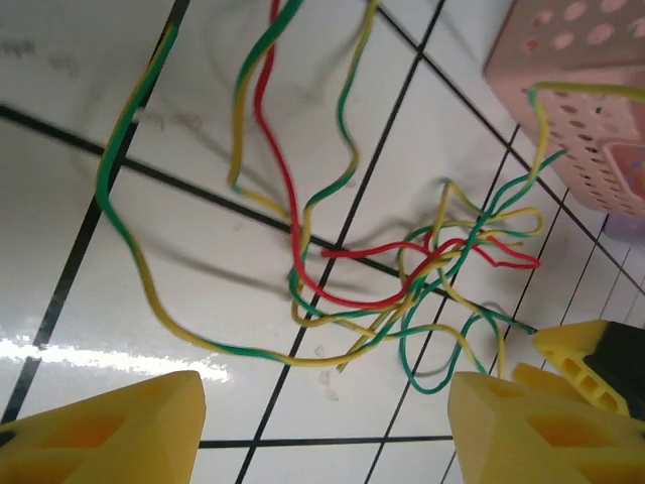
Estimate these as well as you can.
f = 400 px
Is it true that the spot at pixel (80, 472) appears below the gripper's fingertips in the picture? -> yes
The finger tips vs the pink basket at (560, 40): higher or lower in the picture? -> lower
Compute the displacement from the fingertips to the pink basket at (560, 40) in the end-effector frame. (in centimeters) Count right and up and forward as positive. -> (10.9, 7.5, 13.8)
